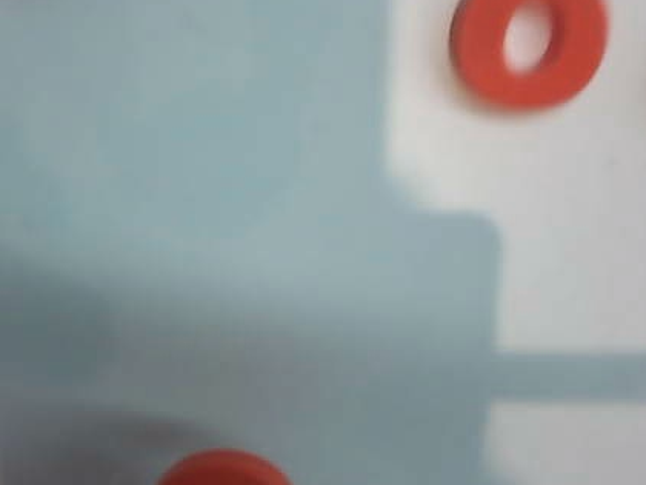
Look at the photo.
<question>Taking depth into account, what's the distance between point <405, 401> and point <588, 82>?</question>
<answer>around 6.6 centimetres</answer>
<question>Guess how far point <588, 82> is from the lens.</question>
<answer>around 11.9 centimetres</answer>
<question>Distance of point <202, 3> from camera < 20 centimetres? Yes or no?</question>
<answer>yes</answer>
